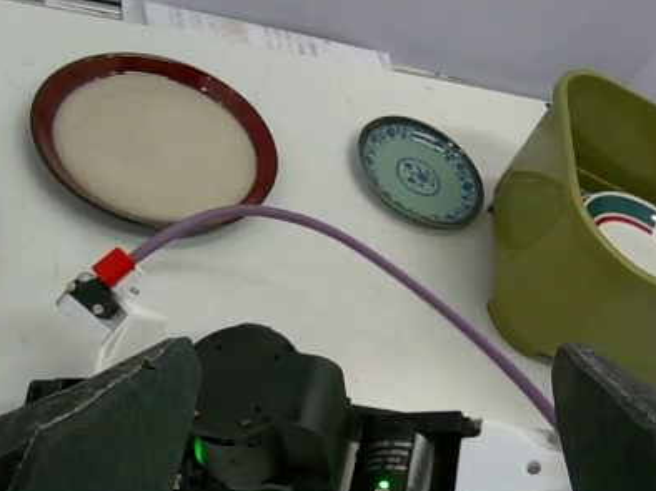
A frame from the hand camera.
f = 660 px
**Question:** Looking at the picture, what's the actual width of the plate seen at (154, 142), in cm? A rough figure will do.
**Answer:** Something like 20 cm.

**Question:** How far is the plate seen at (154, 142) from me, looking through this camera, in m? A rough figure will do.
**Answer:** The depth is 0.56 m.

